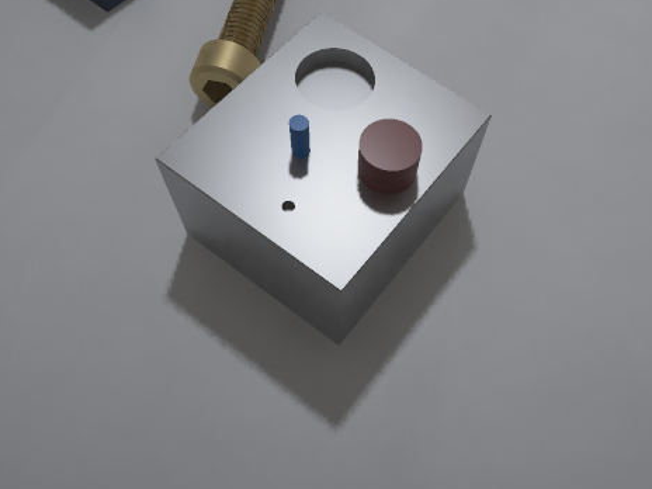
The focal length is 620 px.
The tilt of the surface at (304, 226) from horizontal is 0 deg.
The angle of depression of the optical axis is 62 deg.
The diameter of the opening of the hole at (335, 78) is 0.03 m.
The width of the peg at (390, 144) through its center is 0.02 m.
